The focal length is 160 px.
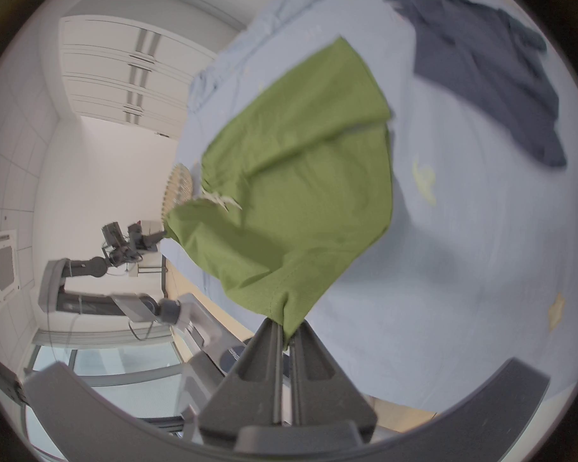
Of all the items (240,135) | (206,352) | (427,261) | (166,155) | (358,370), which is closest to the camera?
(427,261)

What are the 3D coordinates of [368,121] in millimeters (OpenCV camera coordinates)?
(99, -135, 168)

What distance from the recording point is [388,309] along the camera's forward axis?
14.8 centimetres

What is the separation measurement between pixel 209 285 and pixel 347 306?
365 mm

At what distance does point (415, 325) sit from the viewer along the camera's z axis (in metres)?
0.127

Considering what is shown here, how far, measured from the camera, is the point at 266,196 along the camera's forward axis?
0.276 m

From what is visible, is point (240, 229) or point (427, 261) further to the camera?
point (240, 229)

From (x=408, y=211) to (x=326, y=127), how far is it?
0.483 feet

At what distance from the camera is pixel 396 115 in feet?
0.507

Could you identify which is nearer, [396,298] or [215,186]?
[396,298]

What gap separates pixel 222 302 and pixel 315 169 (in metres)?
0.343

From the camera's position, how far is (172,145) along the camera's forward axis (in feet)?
8.783

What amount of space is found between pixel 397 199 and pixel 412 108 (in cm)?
12.0

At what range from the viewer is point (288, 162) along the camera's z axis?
0.825 ft

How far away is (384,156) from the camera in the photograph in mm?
164

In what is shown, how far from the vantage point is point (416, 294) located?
0.436ft

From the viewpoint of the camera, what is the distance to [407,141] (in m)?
0.148

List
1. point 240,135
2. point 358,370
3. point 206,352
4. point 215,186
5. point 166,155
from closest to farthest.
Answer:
point 358,370, point 206,352, point 240,135, point 215,186, point 166,155

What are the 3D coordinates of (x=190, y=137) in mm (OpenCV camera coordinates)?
(-575, -557, 791)

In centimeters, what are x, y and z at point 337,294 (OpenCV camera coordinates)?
(5.9, 7.7, 18.8)

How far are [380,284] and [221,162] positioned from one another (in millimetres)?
415

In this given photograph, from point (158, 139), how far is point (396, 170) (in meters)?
3.828

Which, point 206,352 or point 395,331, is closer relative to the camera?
point 395,331
